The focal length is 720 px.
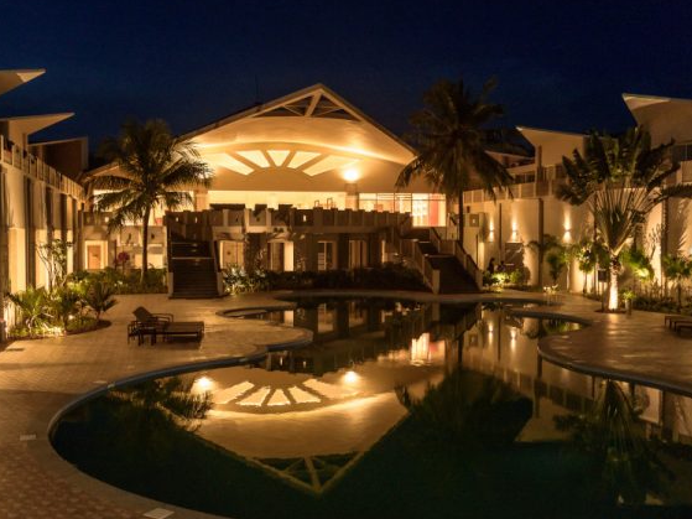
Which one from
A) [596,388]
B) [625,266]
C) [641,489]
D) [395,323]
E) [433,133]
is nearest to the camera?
[641,489]

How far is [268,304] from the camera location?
2953cm

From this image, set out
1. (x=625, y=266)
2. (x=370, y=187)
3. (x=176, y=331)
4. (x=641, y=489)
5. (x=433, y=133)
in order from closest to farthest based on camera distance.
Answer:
(x=641, y=489)
(x=176, y=331)
(x=625, y=266)
(x=433, y=133)
(x=370, y=187)

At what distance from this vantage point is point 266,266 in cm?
4093

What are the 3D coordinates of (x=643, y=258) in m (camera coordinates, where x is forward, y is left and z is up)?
(27.58, -11.10, 0.04)

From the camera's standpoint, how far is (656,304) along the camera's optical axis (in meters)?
28.1

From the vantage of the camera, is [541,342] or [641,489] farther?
[541,342]

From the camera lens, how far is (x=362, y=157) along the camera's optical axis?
45.5 meters

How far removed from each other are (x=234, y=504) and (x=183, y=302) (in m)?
22.5

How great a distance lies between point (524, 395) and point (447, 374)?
2.30 meters

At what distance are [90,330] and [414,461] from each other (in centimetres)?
1390

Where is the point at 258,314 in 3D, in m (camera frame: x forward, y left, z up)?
(27.43, 3.39, -2.09)

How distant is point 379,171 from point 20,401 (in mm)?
35807

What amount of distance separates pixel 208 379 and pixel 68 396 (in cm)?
329

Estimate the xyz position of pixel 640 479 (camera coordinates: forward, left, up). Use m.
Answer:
(9.41, -3.76, -2.82)

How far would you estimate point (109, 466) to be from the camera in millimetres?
9361

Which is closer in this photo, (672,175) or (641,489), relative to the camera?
(641,489)

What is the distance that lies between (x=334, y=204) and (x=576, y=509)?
38160mm

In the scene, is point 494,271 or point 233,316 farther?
point 494,271

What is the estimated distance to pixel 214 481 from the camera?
880 cm

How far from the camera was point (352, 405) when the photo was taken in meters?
12.8

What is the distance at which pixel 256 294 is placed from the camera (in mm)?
33929

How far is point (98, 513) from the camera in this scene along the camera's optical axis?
724 cm
